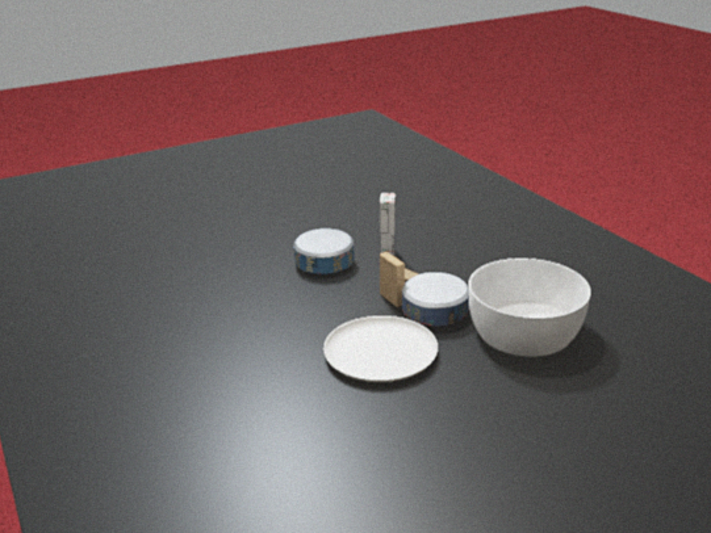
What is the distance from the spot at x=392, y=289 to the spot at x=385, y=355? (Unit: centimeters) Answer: ~12 cm.
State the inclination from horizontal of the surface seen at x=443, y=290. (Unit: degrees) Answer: ~0 deg.
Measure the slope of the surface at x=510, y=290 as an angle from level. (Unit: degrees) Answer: ~72 deg.
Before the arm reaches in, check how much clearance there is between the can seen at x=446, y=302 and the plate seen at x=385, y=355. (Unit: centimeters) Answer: ~1 cm.
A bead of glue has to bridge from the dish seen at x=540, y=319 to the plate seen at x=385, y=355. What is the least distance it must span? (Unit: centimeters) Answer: ~5 cm.
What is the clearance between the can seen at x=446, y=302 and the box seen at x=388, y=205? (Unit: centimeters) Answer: ~11 cm.
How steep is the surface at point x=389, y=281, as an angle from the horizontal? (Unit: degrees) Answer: ~90 deg.
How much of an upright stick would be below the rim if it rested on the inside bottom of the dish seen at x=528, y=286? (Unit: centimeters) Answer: ~5 cm.
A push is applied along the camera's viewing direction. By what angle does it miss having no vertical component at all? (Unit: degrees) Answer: ~28 deg.
